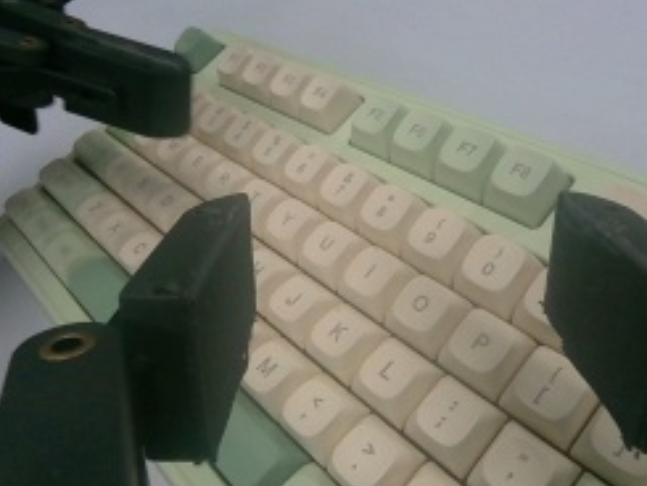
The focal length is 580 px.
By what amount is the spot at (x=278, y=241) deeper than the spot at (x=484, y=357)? 4.9 cm
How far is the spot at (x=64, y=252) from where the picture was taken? 21.8 cm
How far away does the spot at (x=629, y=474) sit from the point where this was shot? 10.9 cm
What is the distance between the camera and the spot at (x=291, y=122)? 21.8 cm
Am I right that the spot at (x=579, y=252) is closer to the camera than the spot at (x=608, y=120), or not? yes
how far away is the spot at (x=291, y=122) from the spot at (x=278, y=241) 5.7 cm
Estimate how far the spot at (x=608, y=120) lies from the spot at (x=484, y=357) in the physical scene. 12.2 cm
